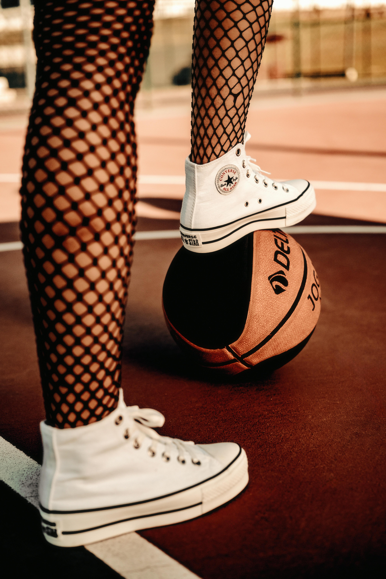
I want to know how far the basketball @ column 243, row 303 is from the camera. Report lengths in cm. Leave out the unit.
125

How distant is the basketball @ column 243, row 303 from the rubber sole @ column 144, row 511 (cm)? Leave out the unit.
40

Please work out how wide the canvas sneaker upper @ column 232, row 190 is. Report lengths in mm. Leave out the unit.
110

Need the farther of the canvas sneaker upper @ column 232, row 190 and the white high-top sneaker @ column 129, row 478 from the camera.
canvas sneaker upper

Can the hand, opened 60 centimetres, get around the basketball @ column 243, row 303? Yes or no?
yes

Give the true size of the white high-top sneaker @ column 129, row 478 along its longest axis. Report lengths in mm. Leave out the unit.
249

